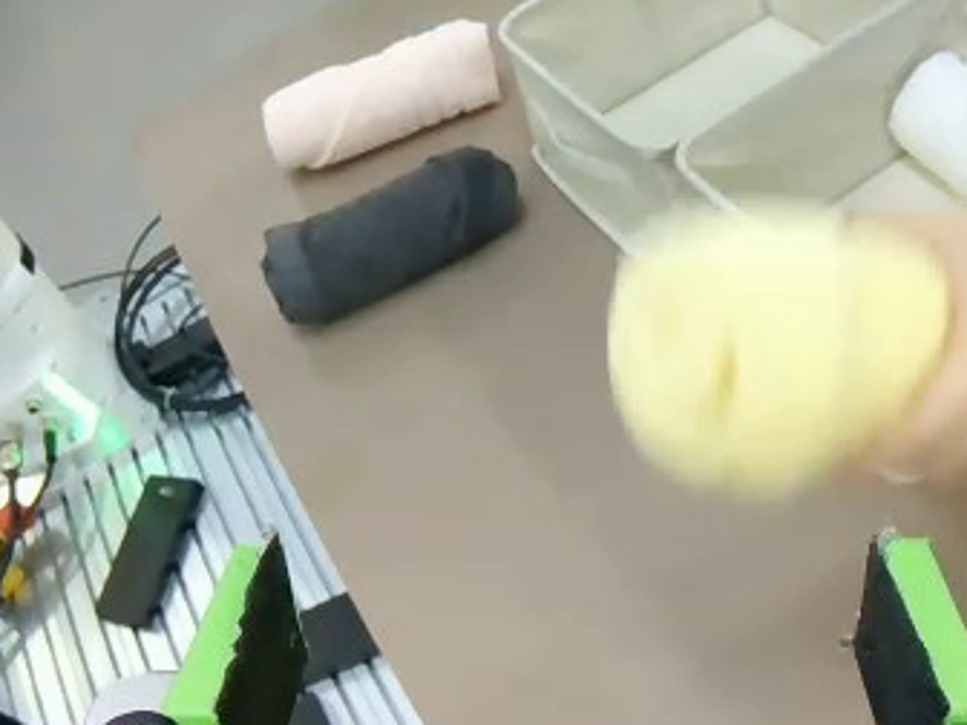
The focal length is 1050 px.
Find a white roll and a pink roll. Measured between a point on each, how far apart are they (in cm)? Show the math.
White roll: pixel (962, 119), depth ≈ 70.1 cm
Pink roll: pixel (346, 110), depth ≈ 90.9 cm
Gap across the image ≈ 47.6 cm
Depth gap = 90.9 − 70.1 = 20.8 cm
Total distance = √(gap across the image² + depth gap²) = √(47.6² + 20.8²) = 51.9 cm
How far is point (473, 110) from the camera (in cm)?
94.6
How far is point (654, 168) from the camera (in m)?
0.68
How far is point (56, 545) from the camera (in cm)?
92.4
